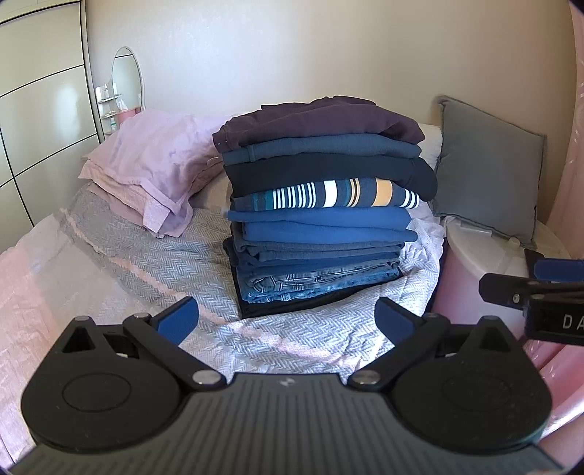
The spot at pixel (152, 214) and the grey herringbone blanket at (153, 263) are 5 inches apart.
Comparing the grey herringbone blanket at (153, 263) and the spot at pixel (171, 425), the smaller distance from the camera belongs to the spot at pixel (171, 425).
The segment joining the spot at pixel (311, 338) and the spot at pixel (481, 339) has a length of 16 inches.
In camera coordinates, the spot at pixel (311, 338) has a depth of 18 inches.
